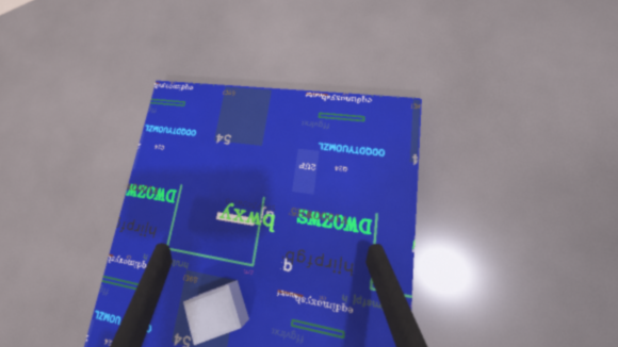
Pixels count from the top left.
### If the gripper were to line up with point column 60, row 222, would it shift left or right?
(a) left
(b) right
a

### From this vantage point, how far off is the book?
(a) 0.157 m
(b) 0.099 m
a

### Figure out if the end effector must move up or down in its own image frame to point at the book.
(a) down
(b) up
a

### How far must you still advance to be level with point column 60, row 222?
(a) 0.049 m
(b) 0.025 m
a

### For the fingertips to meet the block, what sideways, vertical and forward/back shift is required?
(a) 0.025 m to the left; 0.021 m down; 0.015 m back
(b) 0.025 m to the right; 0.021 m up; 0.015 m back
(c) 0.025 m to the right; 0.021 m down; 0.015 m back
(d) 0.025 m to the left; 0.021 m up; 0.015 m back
a

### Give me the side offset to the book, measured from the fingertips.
0.011 m to the right

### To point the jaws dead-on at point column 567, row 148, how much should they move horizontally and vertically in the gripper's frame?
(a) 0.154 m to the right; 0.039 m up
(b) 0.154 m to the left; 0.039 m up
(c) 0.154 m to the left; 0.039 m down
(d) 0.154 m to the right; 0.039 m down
a

